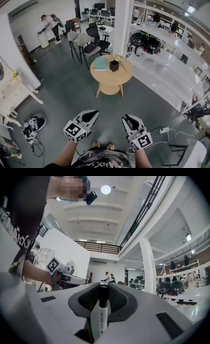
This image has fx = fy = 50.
- Find the depth of pixel [74, 252]. Roughly is fine. Tell me briefly.
- It's 204 cm away.
- Find the depth of pixel [96, 274]. Roughly is fine. Tell me briefly.
- It's 447 cm away.
- Find the depth of pixel [129, 262]. Roughly is fine. Tell me briefly.
- It's 481 cm away.
- Find the depth of pixel [81, 218]. Roughly is fine. Tell me briefly.
- It's 412 cm away.
- Find the depth of pixel [150, 256]. Roughly is fine. Tell me briefly.
- It's 117 cm away.
